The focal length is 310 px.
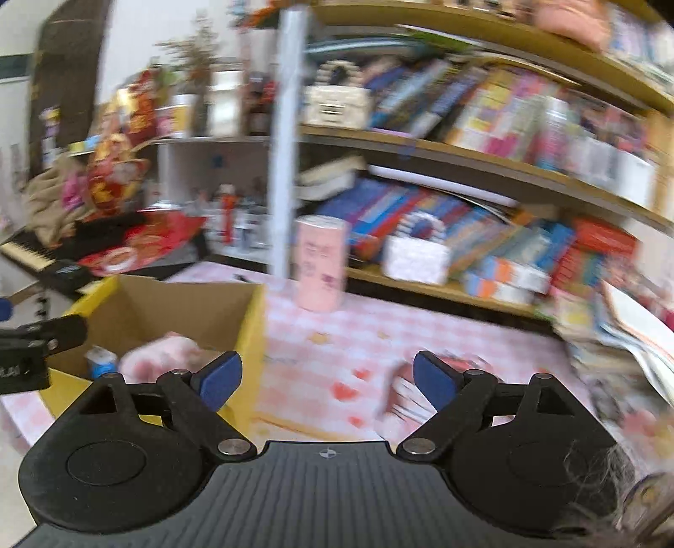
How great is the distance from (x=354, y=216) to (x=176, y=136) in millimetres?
533

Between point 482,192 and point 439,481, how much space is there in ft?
2.08

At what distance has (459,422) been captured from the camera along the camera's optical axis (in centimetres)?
6.4

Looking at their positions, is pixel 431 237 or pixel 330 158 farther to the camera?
pixel 330 158

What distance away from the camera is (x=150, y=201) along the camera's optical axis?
860 mm

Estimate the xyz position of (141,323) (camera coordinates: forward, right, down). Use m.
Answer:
(0.414, -0.275, 0.064)

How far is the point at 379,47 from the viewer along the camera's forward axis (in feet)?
1.56

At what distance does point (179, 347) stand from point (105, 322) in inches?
5.66

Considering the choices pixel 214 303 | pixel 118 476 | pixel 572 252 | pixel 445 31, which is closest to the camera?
pixel 118 476

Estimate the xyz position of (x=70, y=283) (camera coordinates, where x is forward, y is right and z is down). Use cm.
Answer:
(50.3, -53.4, 0.6)

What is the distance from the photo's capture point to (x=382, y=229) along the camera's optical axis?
667 millimetres

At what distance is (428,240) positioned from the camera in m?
0.62

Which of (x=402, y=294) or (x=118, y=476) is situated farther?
(x=402, y=294)

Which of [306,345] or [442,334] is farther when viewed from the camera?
[442,334]

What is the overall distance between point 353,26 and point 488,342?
72.9cm

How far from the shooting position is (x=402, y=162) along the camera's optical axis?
0.63 metres

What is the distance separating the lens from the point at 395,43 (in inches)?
18.01

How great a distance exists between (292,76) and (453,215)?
43.4 cm

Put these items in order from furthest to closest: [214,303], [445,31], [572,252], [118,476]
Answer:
[572,252] > [445,31] > [214,303] > [118,476]

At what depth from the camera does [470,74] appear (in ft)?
1.58

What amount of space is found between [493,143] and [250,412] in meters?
0.64

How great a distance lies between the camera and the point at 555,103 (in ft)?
1.40

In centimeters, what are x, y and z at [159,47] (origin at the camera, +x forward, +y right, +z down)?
(82.7, -63.2, -88.5)
